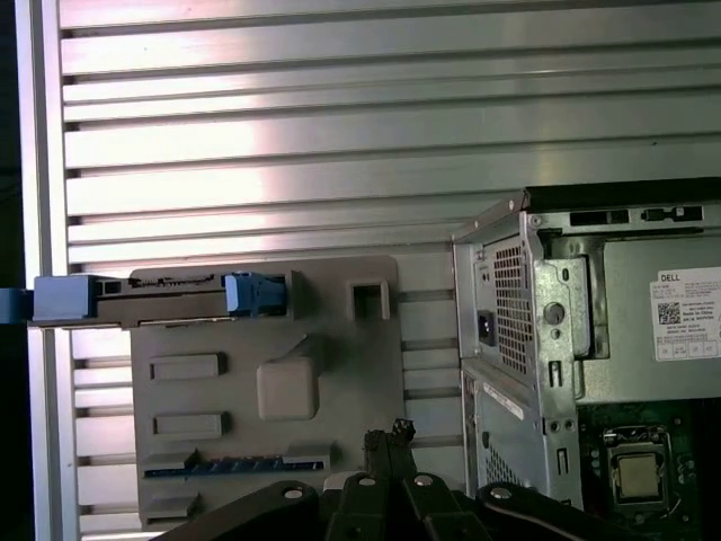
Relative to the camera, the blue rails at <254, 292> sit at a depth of 221 mm.
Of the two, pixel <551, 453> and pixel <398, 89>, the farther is pixel <398, 89>.
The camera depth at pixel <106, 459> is 365 mm.
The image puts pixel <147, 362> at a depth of 354 mm.
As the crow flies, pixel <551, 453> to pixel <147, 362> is 300 mm.
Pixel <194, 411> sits 354 mm from the camera.
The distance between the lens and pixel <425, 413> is 362 mm.
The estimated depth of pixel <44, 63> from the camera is 376 mm.
